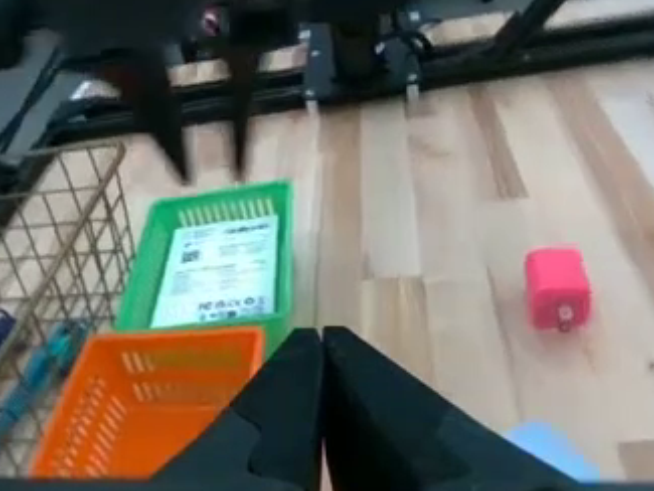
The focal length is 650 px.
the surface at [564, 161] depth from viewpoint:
57 cm.
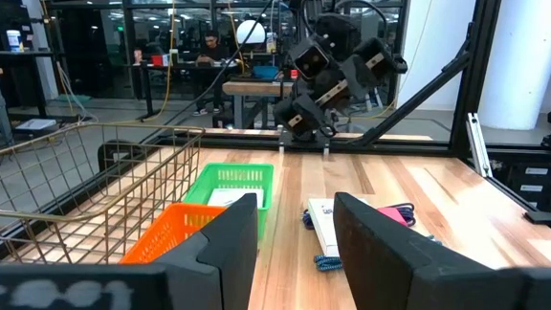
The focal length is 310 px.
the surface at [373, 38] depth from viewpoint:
43 cm.
